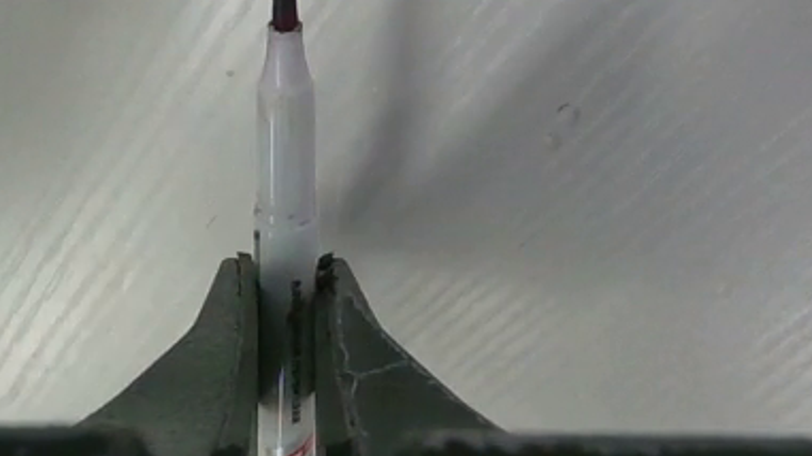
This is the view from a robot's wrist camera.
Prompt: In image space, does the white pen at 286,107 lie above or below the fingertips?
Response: Above.

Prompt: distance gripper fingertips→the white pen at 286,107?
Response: About 4.5 cm.

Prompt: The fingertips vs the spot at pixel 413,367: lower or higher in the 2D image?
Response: Higher.

